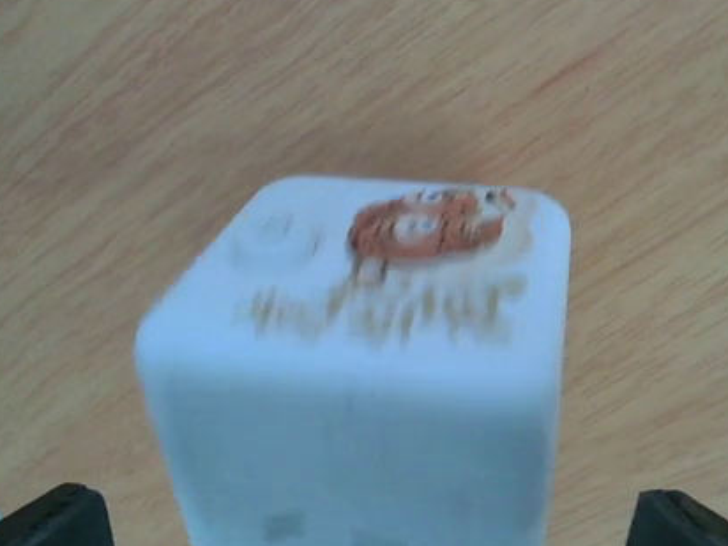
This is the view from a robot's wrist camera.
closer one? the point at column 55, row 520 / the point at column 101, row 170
point at column 55, row 520
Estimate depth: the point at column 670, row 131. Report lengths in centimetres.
13.4
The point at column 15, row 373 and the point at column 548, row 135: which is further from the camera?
point at column 15, row 373
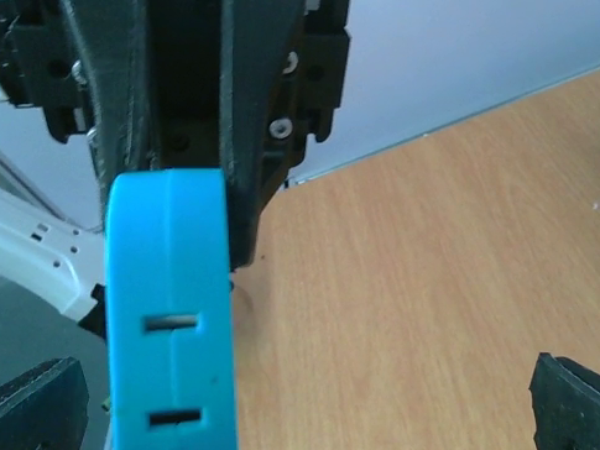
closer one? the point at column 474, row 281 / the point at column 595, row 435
point at column 595, row 435
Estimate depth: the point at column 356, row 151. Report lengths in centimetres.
71.3
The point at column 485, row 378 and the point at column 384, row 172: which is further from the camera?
point at column 384, row 172
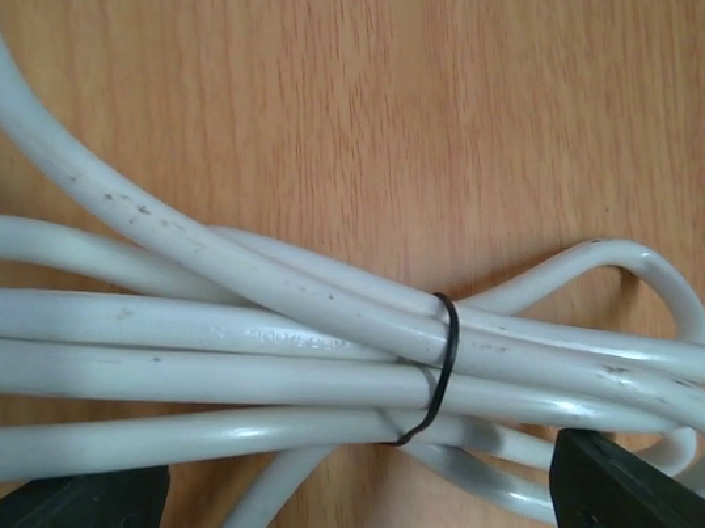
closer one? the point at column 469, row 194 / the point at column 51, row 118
point at column 51, row 118
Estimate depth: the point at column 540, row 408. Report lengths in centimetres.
8.2
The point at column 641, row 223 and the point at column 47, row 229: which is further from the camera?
point at column 641, row 223
